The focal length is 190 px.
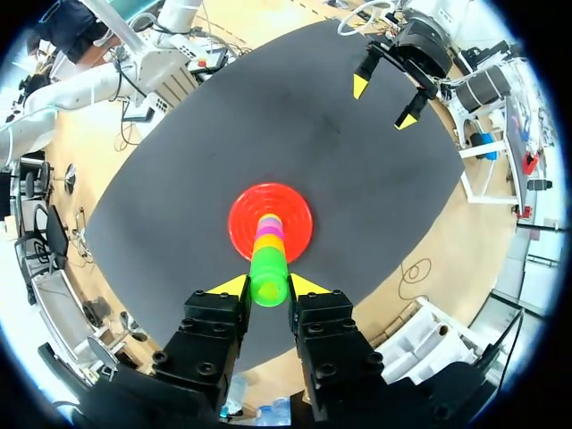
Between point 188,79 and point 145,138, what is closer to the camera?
point 145,138

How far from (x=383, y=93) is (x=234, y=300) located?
0.55 metres

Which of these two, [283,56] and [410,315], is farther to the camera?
[410,315]

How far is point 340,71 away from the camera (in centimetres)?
37.3

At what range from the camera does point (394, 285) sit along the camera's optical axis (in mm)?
1147

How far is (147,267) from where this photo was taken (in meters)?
0.42

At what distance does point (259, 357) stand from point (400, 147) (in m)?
0.68

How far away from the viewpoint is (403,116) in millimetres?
234

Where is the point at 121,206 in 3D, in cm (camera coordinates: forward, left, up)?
(41.7, 44.5, 0.8)

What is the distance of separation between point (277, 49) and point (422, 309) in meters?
1.86

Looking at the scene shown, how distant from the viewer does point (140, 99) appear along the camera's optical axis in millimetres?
438

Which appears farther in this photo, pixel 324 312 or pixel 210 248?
pixel 210 248

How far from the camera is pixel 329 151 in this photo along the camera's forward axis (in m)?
0.39

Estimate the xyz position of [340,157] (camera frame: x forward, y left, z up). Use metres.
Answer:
(0.388, -0.144, 0.112)

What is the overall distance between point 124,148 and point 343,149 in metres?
1.54

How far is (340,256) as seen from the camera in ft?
1.30

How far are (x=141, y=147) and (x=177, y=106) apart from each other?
150 mm

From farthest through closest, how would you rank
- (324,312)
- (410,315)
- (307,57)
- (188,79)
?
(410,315), (188,79), (307,57), (324,312)

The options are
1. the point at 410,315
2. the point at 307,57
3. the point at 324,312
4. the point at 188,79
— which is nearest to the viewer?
the point at 324,312

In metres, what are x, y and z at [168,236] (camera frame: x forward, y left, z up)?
(0.412, 0.264, -0.068)

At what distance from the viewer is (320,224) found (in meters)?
0.40

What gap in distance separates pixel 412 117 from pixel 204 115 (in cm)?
43.9

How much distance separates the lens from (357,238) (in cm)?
39.4
